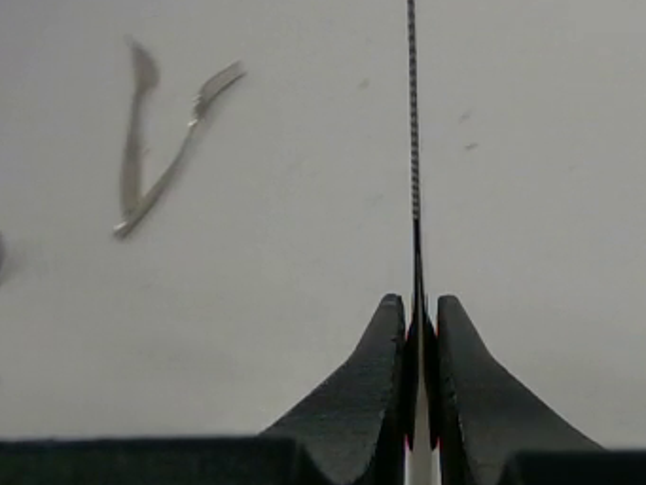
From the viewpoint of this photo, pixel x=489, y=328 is 16.4 in away.
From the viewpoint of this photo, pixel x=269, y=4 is 25.3 in away.
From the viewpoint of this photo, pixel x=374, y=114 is 21.0 in away.
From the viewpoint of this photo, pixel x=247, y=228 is 20.6 in away.
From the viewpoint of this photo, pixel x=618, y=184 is 16.9 in away.
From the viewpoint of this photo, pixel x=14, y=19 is 30.7 in away.
